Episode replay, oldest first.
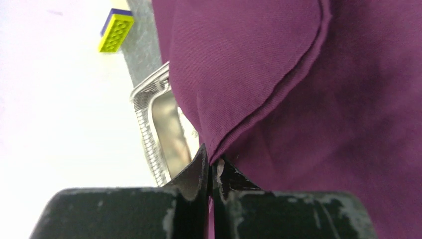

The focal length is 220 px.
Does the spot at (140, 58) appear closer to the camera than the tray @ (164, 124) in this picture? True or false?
False
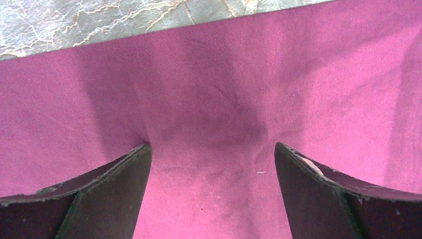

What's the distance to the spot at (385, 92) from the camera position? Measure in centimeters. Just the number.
15.7
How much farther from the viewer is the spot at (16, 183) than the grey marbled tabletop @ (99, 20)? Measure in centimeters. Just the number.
2.8
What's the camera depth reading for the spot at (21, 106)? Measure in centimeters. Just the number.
13.1
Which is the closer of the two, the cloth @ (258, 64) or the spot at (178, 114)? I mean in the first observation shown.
cloth @ (258, 64)
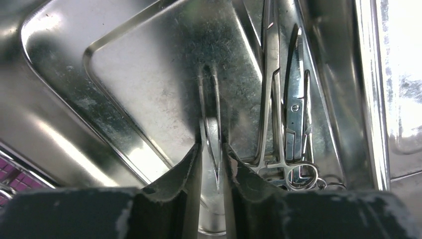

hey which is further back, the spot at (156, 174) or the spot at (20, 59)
spot at (156, 174)
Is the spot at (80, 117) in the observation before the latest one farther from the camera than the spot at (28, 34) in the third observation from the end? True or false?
False
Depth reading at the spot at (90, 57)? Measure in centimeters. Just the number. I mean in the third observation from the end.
38.7
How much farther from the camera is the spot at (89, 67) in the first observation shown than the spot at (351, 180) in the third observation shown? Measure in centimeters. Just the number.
22.5
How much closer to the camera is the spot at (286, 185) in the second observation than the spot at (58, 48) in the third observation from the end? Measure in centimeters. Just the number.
23.3
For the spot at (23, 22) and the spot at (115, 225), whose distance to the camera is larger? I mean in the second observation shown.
spot at (23, 22)
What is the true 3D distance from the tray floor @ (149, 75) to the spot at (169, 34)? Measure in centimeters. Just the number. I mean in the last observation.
2.6
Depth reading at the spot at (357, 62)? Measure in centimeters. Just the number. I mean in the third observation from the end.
11.1
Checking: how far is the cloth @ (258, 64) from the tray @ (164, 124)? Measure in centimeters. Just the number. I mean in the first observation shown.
18.8
